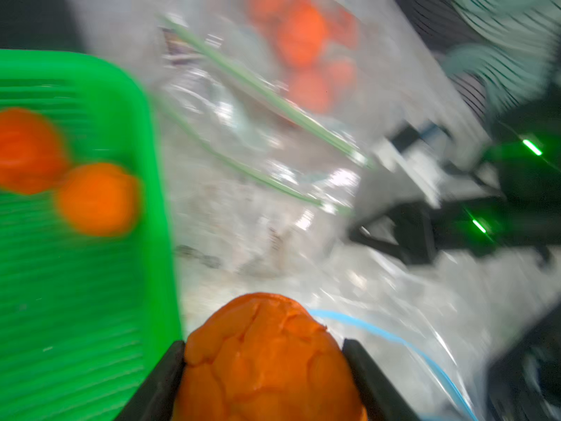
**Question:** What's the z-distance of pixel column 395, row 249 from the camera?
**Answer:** It's 11.5 inches away.

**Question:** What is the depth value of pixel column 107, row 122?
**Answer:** The camera is 9.6 inches from pixel column 107, row 122.

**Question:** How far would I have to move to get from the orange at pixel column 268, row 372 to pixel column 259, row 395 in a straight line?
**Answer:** Roughly 0.2 inches.

